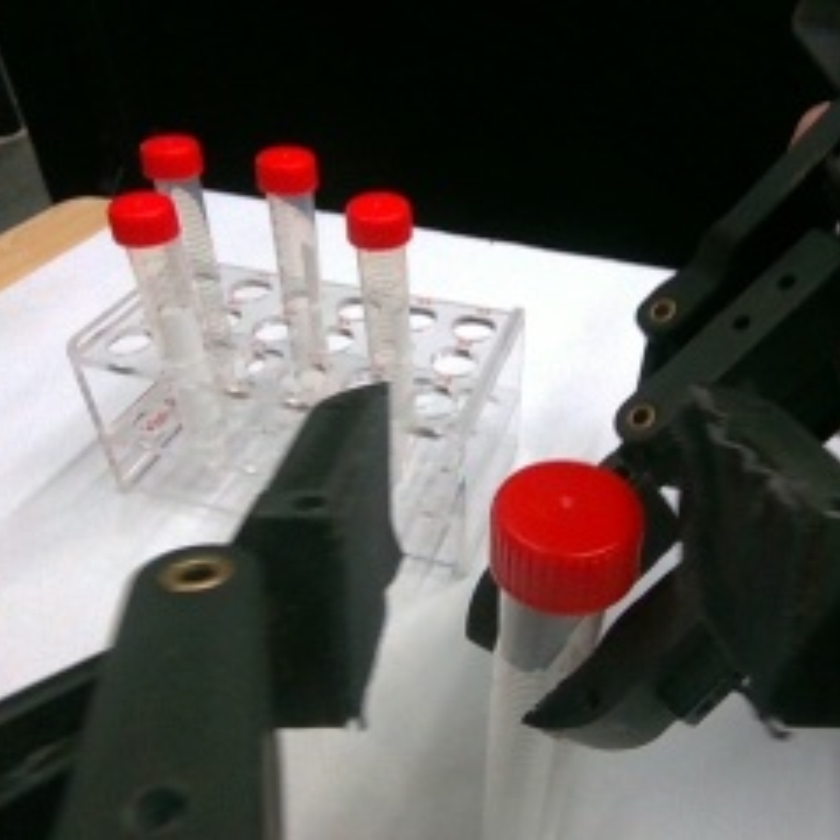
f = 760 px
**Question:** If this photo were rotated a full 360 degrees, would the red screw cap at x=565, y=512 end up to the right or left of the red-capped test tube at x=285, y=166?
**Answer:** right

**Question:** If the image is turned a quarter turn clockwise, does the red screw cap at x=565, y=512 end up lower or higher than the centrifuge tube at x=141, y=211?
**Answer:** lower

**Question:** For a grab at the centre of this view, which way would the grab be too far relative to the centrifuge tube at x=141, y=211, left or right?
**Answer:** right

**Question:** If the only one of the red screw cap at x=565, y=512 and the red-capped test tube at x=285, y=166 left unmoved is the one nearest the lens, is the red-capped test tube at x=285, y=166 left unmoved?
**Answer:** no

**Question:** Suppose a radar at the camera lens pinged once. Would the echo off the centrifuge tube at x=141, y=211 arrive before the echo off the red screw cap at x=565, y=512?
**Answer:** no

